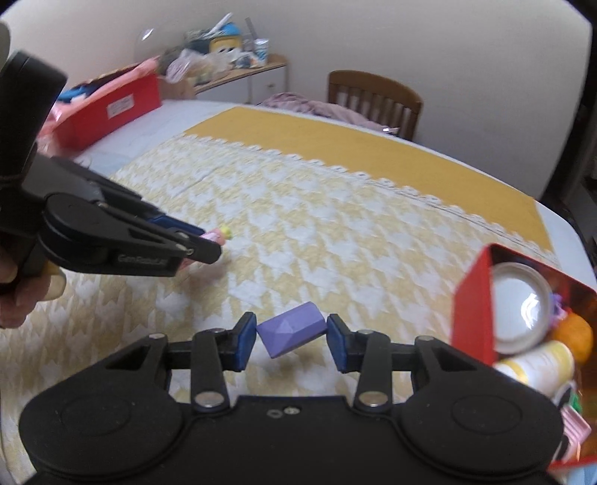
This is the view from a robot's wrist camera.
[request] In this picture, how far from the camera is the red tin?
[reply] 0.181 metres
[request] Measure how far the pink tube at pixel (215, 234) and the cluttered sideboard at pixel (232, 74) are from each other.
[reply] 0.865 metres
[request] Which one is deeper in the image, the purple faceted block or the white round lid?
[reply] The white round lid
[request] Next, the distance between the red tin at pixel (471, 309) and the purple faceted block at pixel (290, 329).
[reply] 0.147 metres
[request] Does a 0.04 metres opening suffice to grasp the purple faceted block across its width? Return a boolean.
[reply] True
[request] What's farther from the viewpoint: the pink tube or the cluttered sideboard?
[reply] The cluttered sideboard
